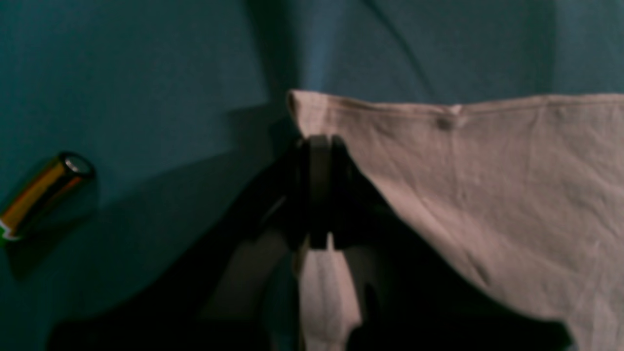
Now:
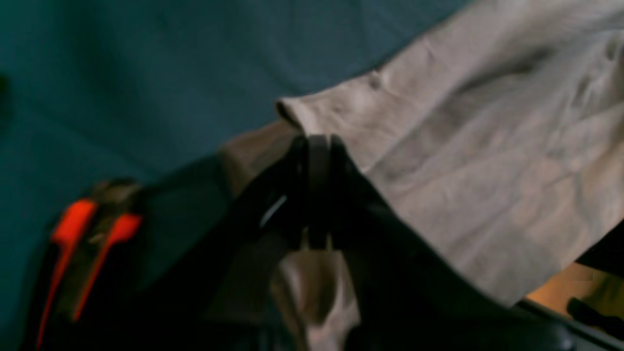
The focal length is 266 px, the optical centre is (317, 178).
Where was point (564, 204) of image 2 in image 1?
out of view
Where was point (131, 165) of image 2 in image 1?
hidden
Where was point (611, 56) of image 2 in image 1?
out of view
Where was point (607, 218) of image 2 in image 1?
out of view
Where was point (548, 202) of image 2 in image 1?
out of view
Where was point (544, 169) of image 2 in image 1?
out of view
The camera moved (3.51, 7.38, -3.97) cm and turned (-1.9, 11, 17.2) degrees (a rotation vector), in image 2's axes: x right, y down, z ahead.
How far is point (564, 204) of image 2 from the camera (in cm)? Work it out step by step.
Same point in image 1: out of view, so can't triangulate
Depth by eye ≈ 23.6 cm
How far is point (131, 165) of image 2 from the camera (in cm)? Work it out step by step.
Same point in image 1: hidden, so can't triangulate
Depth by eye ≈ 14.2 cm
